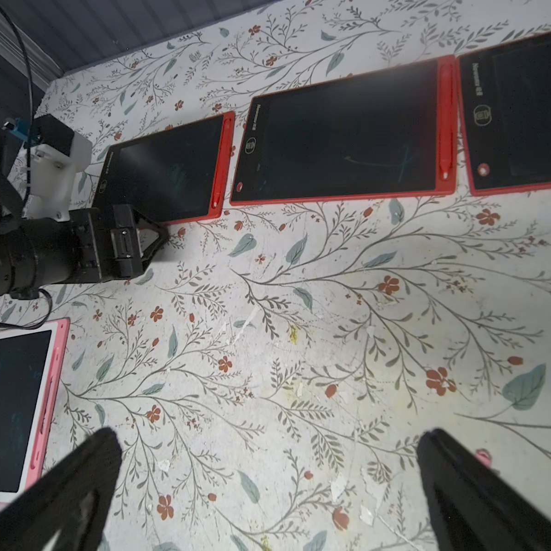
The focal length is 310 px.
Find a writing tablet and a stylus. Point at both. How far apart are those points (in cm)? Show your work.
Writing tablet: pixel (356, 136), depth ≈ 30.8 cm
Stylus: pixel (445, 81), depth ≈ 29.0 cm
Offset across the image ≈ 8.9 cm
Depth offset = 30.8 − 29.0 = 1.8 cm
Straight-line distance = √(offset across the image² + depth offset²) = √(8.9² + 1.8²) = 9.1 cm
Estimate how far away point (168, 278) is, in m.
0.349
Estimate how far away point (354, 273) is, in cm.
27.1
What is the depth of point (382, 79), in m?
0.318
